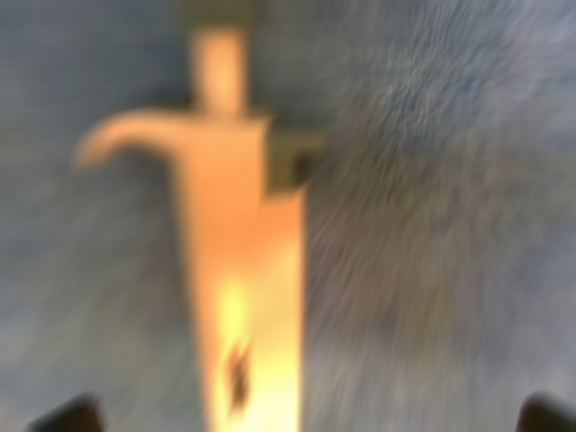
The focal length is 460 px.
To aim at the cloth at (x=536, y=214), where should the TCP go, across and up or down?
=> Move the gripper 0.060m to the right and 0.031m up.
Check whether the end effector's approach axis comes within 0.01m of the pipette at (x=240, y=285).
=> No.
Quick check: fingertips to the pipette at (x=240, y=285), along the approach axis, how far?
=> 0.037m ahead.
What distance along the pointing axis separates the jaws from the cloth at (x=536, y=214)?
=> 0.049m along the approach axis.
